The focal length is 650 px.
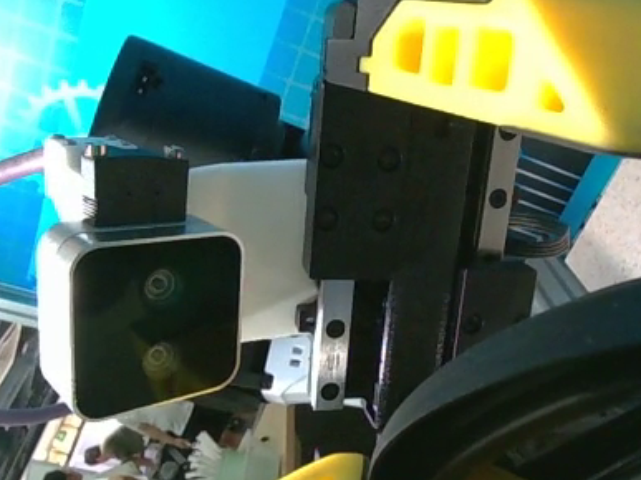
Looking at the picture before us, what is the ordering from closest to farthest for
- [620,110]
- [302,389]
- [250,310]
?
1. [620,110]
2. [250,310]
3. [302,389]

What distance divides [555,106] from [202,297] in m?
0.10

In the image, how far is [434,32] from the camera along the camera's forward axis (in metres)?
0.12

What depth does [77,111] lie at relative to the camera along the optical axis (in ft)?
2.44

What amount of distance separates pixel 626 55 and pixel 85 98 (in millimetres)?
718

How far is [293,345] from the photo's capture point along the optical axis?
21.7 cm

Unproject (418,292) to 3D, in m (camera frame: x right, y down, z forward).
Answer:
(0.028, 0.015, 0.180)

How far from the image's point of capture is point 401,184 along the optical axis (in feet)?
0.56

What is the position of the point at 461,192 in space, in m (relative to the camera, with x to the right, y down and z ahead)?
(0.038, -0.013, 0.174)

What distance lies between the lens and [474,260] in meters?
0.18

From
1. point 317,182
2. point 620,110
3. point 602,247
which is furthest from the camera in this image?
point 602,247

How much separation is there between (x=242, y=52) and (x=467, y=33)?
0.64 metres

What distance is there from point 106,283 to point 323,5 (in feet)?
2.02

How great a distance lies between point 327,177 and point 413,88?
0.04 metres

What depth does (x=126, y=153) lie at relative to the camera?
154 mm

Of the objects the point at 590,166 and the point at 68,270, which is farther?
the point at 590,166

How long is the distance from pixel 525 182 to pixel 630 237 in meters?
0.18

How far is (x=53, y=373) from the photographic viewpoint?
0.16 meters

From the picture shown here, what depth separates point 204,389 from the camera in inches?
6.56

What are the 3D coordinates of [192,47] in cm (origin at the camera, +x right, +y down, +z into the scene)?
(-13.5, -20.8, 71.6)

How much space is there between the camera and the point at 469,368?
0.217 ft

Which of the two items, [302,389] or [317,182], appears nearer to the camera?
[317,182]

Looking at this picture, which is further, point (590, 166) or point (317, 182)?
point (590, 166)
